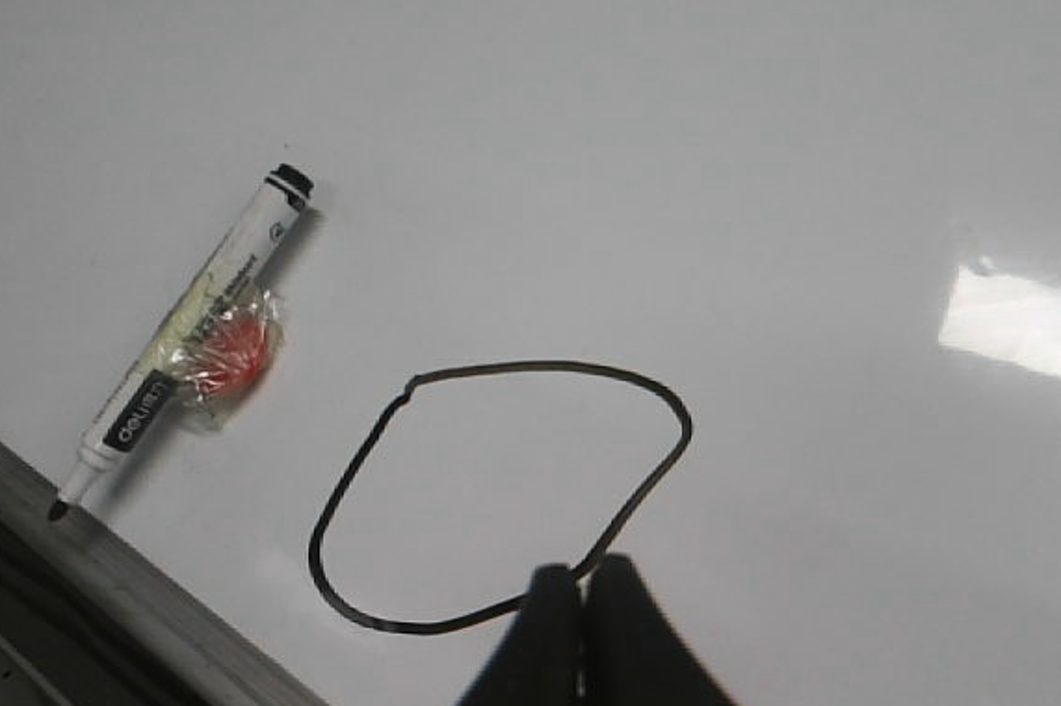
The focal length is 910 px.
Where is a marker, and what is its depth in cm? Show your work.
Pixel: (266, 222)
Endpoints: (53, 519), (300, 171)
Size in the image = √((300 − 53)² + (519 − 171)²) = 427 px
True size ≈ 14.1 cm
Depth = focal length × true size / size in the image = 910 × 14.1 / 427 = 30.0 cm
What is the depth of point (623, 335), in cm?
26.7
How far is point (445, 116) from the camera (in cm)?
31.1
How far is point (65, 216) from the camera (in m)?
0.367
